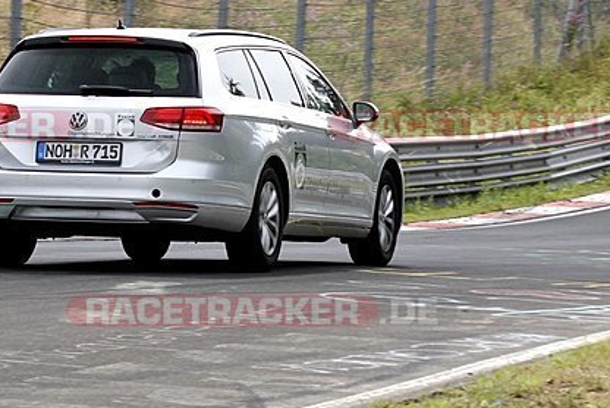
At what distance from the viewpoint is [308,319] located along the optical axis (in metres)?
10.6

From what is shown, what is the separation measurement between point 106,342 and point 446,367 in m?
1.62

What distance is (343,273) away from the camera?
548 inches

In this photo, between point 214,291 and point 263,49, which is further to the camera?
point 263,49

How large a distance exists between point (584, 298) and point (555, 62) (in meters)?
20.5

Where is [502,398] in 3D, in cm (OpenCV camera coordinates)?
(80, 79, 796)

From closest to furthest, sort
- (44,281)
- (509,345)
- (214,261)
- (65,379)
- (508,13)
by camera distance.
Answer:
(65,379)
(509,345)
(44,281)
(214,261)
(508,13)

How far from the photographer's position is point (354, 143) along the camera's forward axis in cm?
1482

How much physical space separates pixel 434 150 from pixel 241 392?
17.8 m

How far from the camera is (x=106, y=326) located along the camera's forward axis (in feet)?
32.4

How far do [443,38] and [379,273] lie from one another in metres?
15.0

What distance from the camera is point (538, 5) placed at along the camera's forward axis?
3154 cm

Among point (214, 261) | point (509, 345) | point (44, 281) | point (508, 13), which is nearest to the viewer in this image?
point (509, 345)

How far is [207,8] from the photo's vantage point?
71.7 ft

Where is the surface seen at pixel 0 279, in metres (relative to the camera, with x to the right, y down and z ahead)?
(-1.87, 0.46, 11.94)

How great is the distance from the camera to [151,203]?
12231 mm

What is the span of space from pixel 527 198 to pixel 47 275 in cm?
1583

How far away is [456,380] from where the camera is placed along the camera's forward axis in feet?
27.5

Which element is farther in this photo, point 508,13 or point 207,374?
point 508,13

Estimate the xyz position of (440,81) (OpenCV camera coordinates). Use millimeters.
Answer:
(2026, -1829, 29128)

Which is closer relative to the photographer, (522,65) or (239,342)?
(239,342)

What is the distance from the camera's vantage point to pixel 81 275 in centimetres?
1255

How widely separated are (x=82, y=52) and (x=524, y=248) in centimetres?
735
